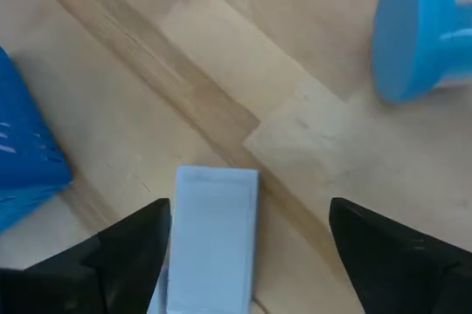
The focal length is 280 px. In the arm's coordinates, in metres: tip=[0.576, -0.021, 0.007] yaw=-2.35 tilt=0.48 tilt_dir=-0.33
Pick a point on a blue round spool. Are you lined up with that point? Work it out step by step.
Blue round spool: pixel (438, 44)
Spot straight below the gripper: (252, 208)
Error right in the picture: about 0.060 m
Error up in the picture: about 0.052 m
Picture right, in the arm's axes = (cos(yaw), sin(yaw)) = (cos(-2.35), sin(-2.35)) = (-0.703, -0.711)
Picture up, in the arm's axes = (-sin(yaw), cos(yaw)) = (0.711, -0.703)
Move = error right * picture right + error up * picture up = 0.060 * (-0.703, -0.711) + 0.052 * (0.711, -0.703) = (-0.005, -0.079) m
Target = tip + move = (0.576, -0.021) + (-0.005, -0.079) = (0.571, -0.100) m
Length of the move = sqrt((-0.005)^2 + (-0.079)^2) = 0.079 m
Lined up (within 0.02 m)? 0.079 >= 0.02, so no
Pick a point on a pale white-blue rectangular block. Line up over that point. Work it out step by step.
Pale white-blue rectangular block: pixel (213, 235)
Spot straight below the gripper: (252, 208)
Error right in the picture: about -0.016 m
Error up in the picture: about -0.011 m
Picture right, in the arm's axes = (cos(yaw), sin(yaw)) = (cos(-2.35), sin(-2.35)) = (-0.703, -0.711)
Picture up, in the arm's axes = (-sin(yaw), cos(yaw)) = (0.711, -0.703)
Move = error right * picture right + error up * picture up = -0.016 * (-0.703, -0.711) + (-0.011) * (0.711, -0.703) = (0.003, 0.019) m
Target = tip + move = (0.576, -0.021) + (0.003, 0.019) = (0.579, -0.002) m
Length of the move = sqrt(0.003^2 + 0.019^2) = 0.019 m
Lined up before moving (within 0.02 m)? 0.019 < 0.02, so yes
